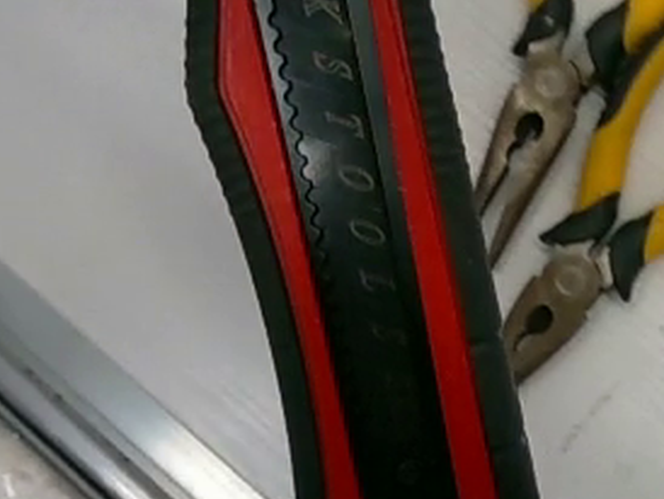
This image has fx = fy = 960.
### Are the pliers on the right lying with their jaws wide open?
No, their jaws are closed.

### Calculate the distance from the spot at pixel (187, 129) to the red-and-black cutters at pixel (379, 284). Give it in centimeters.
22.9 cm

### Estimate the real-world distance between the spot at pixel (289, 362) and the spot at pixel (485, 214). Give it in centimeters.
19.0 cm

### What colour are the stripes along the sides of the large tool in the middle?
The stripes are red.

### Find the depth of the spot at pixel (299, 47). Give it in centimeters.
12.8 cm

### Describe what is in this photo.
A large red and black tool with raised or engraved lettering along its middle runs down the centre of the view. To its right are two pairs of pliers with yellow and black handles, resting on a pale surface. A shiny metallic edge crosses the lower left corner.

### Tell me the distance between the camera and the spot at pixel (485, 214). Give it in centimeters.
30.7 cm

